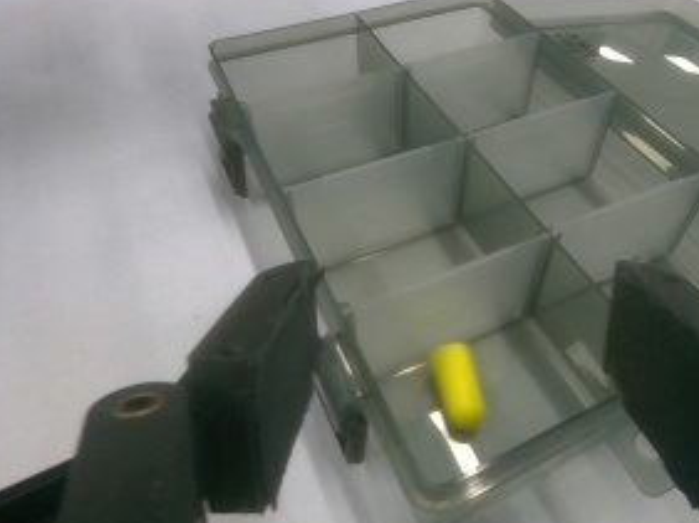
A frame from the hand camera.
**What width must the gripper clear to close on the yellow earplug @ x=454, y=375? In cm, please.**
1.2 centimeters

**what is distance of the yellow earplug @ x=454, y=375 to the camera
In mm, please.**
159 millimeters

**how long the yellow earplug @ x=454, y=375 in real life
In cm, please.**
2.5 centimeters

